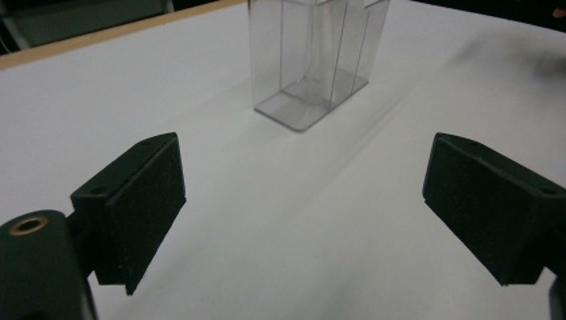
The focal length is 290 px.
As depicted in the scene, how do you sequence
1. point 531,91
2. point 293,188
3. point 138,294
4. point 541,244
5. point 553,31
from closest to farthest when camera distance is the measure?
point 541,244, point 138,294, point 293,188, point 531,91, point 553,31

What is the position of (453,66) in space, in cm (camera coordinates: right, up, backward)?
(21.0, 11.7, -35.6)

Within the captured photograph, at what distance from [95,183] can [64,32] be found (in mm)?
1872

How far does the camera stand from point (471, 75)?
339 millimetres

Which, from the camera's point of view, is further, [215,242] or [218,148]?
[218,148]

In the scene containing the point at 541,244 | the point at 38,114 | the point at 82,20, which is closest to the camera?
the point at 541,244

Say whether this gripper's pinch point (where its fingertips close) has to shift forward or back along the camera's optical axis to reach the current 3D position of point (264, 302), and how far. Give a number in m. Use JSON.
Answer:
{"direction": "forward", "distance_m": 0.041}

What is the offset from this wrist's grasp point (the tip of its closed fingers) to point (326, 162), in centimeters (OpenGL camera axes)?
(2.5, 0.1, -12.0)

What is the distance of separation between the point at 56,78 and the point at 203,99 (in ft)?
0.592

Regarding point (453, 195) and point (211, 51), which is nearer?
point (453, 195)

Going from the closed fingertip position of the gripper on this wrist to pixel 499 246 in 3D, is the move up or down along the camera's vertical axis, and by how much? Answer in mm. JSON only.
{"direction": "down", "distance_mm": 19}

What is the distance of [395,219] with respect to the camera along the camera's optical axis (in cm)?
19.1

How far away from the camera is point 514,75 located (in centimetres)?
33.8

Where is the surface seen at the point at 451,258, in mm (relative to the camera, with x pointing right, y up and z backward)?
(100, -58, -170)

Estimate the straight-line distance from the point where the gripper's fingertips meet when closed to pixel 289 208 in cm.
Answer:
9.2

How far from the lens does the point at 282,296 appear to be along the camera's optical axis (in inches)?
6.10

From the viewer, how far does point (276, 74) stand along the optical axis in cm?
23.5

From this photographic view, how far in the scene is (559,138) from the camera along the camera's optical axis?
0.832ft

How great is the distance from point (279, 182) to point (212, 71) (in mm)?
191

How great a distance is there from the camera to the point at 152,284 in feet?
0.522

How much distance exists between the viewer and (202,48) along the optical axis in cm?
38.5

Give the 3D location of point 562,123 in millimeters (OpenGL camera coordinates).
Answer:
(260, 34, -268)

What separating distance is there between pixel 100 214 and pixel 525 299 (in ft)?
0.660

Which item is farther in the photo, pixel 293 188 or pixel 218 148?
pixel 218 148

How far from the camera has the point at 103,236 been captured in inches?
2.48

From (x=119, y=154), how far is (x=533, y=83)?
433 mm

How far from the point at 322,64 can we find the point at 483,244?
0.576 feet
